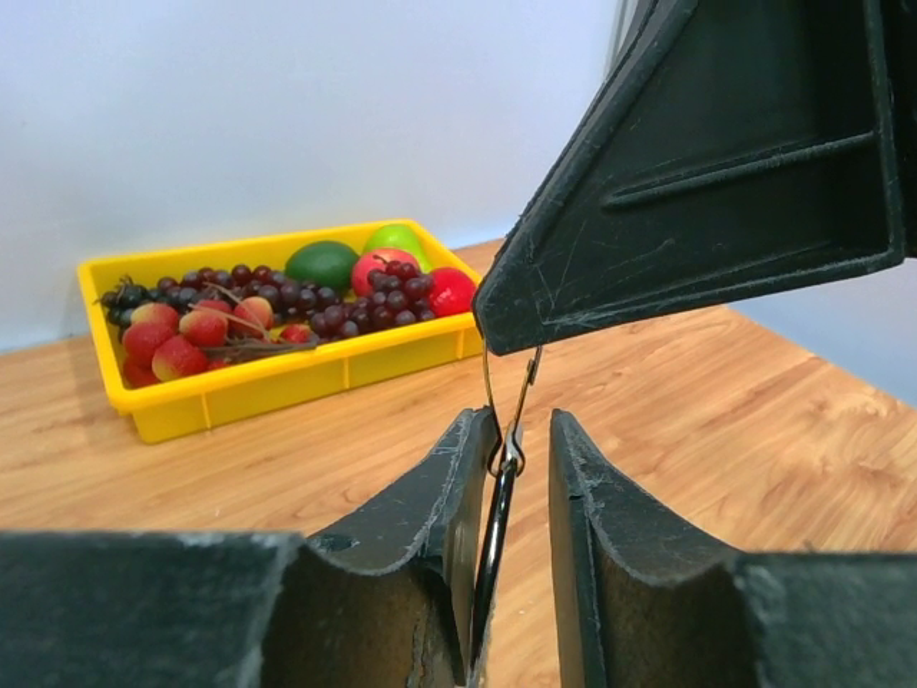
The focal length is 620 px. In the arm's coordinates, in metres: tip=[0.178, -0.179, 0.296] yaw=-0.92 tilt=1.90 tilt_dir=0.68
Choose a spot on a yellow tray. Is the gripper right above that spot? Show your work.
Yellow tray: pixel (182, 407)
Spot straight below the gripper: (515, 422)
Offset right in the picture: about -0.246 m
Offset up in the picture: about 0.284 m
Picture right, in the arm's axes = (cos(yaw), sin(yaw)) = (cos(-0.92), sin(-0.92)) = (0.606, -0.796)
Picture up, in the arm's axes = (-sin(yaw), cos(yaw)) = (0.796, 0.606)
Move = offset right * picture right + offset up * picture up = -0.246 * (0.606, -0.796) + 0.284 * (0.796, 0.606) = (0.077, 0.368) m
Goal = tip + move = (0.178, -0.179) + (0.077, 0.368) = (0.255, 0.189) m
Length of the move = sqrt(0.077^2 + 0.368^2) = 0.376 m
Lined up (within 0.02 m)? 0.376 >= 0.02, so no
